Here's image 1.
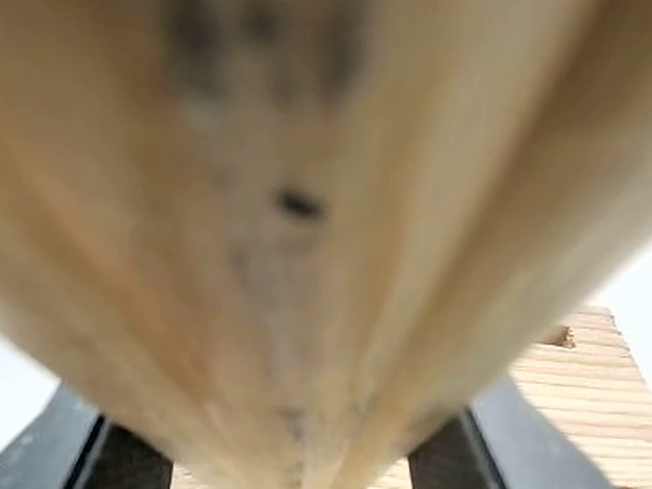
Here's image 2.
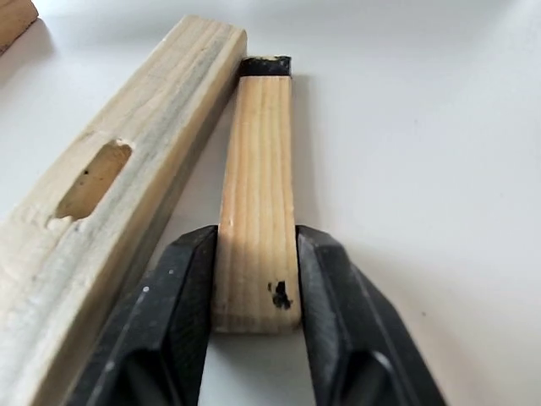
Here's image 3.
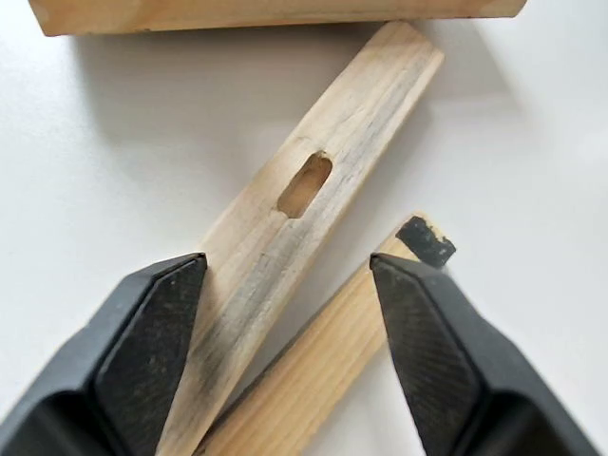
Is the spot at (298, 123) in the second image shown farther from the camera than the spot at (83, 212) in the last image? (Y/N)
Y
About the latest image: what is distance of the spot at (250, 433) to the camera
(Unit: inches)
4 inches
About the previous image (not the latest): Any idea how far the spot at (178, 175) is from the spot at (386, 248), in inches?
3 inches
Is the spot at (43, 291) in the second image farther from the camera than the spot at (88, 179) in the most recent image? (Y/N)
N
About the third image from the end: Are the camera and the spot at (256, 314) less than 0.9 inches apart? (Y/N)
N
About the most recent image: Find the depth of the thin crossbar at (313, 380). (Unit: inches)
4 inches
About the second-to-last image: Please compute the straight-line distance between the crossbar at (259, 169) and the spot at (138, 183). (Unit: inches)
2 inches
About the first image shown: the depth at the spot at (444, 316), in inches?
2 inches
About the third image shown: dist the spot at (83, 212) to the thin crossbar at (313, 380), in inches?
4 inches
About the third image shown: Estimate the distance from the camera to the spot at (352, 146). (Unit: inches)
5 inches
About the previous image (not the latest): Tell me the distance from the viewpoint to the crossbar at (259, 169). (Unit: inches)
4 inches
